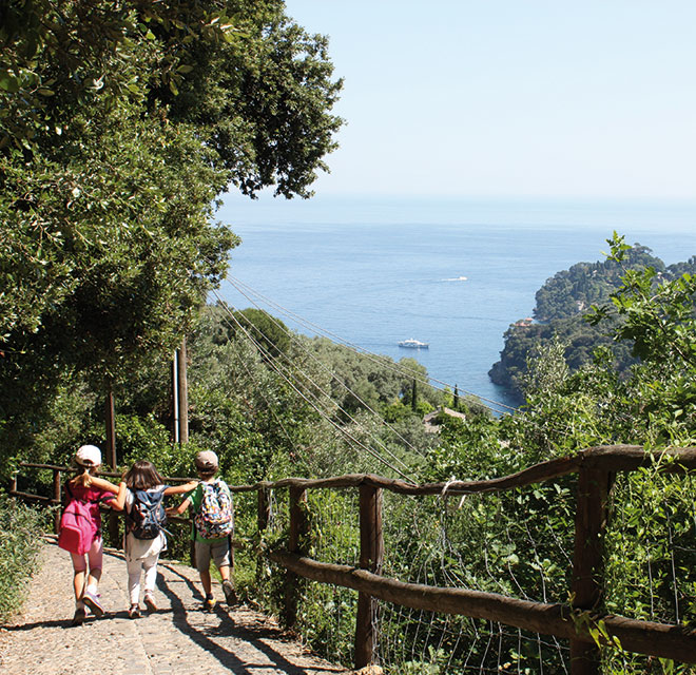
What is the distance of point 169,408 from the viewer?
27.0 metres

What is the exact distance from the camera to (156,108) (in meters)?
12.5

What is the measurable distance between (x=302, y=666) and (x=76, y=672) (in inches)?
53.2

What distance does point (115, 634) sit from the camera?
18.0ft

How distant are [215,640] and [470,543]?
1899 millimetres

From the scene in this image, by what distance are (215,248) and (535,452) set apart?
38.9 ft

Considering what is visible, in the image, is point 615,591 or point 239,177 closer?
point 615,591

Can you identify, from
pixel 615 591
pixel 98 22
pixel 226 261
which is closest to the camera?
pixel 615 591

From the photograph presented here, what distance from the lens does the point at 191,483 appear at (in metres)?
6.34

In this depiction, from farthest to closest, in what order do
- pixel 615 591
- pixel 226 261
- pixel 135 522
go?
1. pixel 226 261
2. pixel 135 522
3. pixel 615 591

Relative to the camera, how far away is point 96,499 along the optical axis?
6051 mm

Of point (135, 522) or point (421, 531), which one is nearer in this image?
point (421, 531)

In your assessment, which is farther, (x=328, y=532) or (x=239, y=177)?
(x=239, y=177)

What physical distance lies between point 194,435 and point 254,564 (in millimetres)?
16593

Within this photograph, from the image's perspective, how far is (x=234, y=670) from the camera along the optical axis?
4.54 m

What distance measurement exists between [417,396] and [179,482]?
70.1 m

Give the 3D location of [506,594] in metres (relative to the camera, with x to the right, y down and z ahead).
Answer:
(0.89, 1.45, 4.28)

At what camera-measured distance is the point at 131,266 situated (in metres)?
8.25

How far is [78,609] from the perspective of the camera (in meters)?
5.77

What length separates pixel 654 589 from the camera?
3338 mm

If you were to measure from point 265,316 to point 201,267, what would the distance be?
4696cm

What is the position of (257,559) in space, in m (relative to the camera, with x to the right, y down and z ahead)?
(-0.71, 1.76, 6.02)

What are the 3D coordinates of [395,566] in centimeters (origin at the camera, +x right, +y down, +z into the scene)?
(30, 145, 480)
